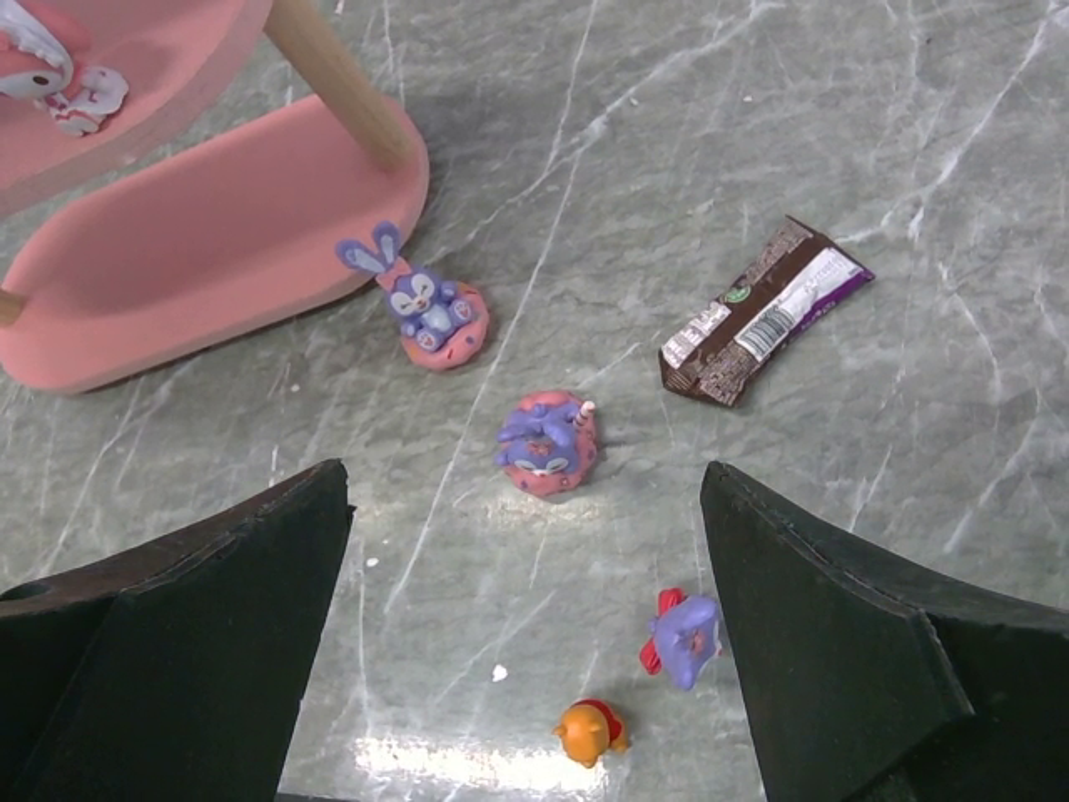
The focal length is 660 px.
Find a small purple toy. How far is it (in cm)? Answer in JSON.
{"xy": [685, 630], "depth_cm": 27.8}
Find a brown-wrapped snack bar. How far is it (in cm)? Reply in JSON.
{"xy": [804, 274], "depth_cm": 36.7}
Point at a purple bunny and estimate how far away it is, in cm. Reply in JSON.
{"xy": [428, 304], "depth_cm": 41.6}
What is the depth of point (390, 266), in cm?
40.9
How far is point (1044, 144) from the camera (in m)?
0.370
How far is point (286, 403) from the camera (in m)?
0.469
